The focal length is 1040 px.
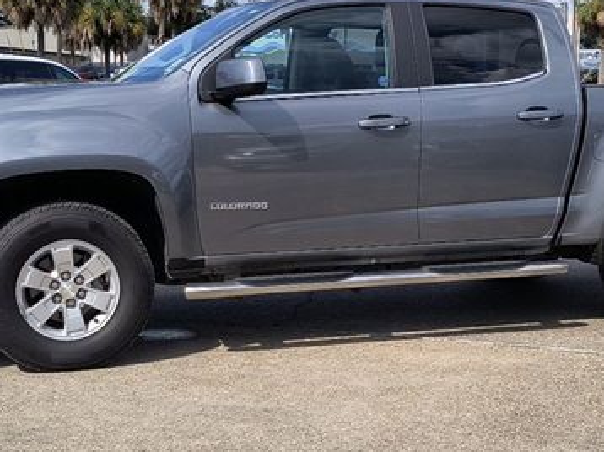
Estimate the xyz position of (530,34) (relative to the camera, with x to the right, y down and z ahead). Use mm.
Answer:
(1358, -1137, 6170)

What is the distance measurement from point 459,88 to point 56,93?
2.20m

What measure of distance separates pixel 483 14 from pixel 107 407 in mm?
3127

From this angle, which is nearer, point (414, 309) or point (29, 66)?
point (414, 309)

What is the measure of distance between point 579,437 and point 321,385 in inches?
52.3

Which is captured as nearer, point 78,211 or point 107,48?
point 78,211

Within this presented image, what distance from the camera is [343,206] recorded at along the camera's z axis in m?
5.64

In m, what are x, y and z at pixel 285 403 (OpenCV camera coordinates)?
(-0.07, 0.83, 4.89)

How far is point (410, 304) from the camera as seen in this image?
7151mm

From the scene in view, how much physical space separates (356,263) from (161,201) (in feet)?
3.84

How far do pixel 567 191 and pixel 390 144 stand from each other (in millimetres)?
1173

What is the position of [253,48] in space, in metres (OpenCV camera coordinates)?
(-0.26, -0.97, 5.68)

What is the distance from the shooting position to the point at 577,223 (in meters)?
6.12

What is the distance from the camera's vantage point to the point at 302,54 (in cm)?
571

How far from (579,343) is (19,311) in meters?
3.15

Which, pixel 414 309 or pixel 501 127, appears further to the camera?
pixel 414 309

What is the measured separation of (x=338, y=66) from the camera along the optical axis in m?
5.74

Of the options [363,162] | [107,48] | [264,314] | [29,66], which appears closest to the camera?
[363,162]

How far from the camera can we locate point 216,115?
17.8ft

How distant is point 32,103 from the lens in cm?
526

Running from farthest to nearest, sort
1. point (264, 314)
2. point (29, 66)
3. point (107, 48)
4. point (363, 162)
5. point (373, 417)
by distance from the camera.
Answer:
1. point (107, 48)
2. point (29, 66)
3. point (264, 314)
4. point (363, 162)
5. point (373, 417)

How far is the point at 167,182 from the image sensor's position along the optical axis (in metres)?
5.35

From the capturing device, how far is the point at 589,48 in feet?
235
